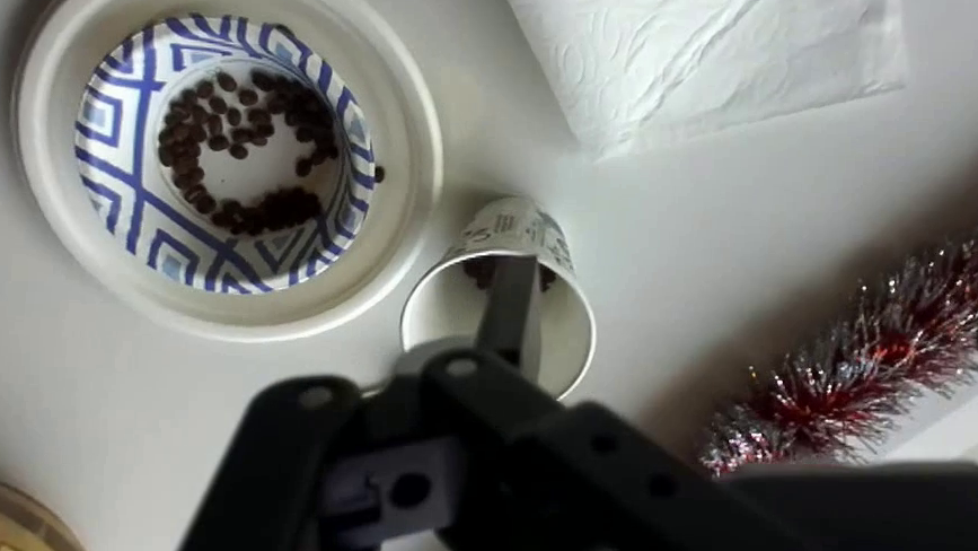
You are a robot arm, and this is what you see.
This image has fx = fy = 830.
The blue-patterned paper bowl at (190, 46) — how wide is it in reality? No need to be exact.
About 0.15 m.

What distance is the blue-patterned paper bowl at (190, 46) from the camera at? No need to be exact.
About 0.43 m.

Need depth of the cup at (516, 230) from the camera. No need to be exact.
About 0.42 m.

